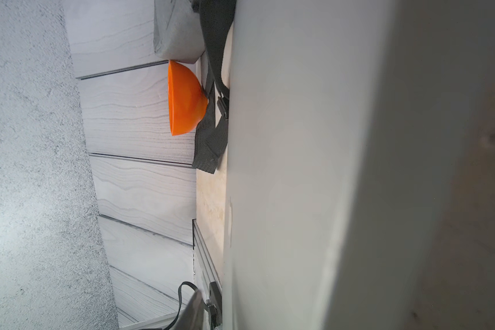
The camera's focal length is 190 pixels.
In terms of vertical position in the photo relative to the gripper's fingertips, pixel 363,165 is further up.
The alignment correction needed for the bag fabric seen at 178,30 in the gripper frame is 2 inches to the left and 5 inches up.
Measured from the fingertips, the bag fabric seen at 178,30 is 9 inches away.
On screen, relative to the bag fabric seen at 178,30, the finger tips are lower.
